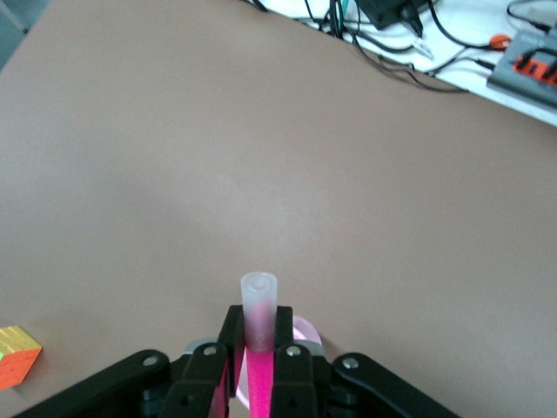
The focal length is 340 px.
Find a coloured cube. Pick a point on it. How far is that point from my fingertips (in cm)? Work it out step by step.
Where the fingertips would meet: pixel (259, 340), depth ≈ 16.4 cm
Coloured cube: pixel (17, 353), depth ≈ 46.3 cm
Forward = object depth − fingertip depth = 46.3 − 16.4 = 29.9 cm
Right of the fingertips ≈ -35.3 cm
Down from the fingertips ≈ 13.3 cm
Total distance = √(forward² + right² + down²) = √(29.9² + (-35.3)² + 13.3²) = 48.1 cm
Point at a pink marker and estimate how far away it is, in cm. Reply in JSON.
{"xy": [259, 344], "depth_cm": 15.4}
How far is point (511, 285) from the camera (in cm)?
38.6
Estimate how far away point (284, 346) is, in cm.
12.3
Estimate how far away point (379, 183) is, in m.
0.440
